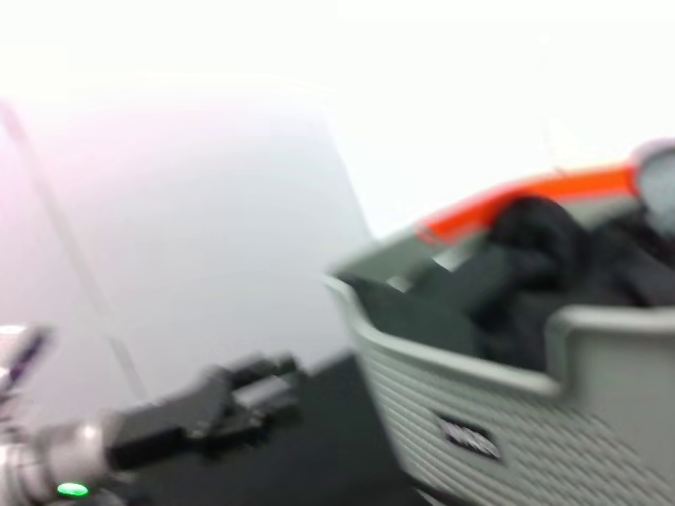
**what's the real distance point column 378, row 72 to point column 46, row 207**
42.5 centimetres

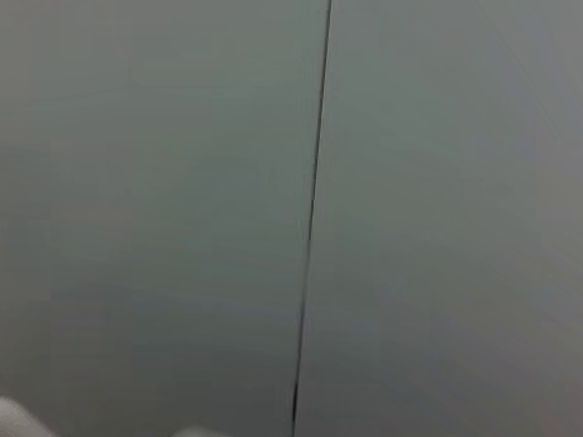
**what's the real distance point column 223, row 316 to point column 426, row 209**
23.3 centimetres

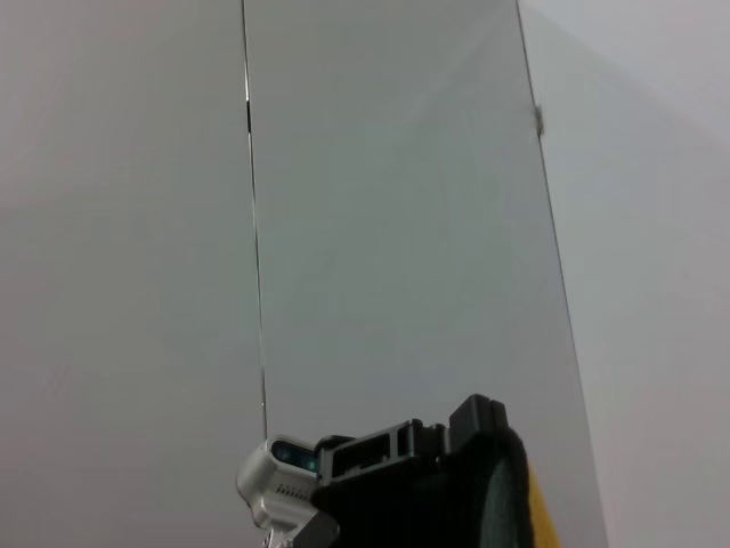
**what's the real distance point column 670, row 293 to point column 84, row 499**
62.2 centimetres

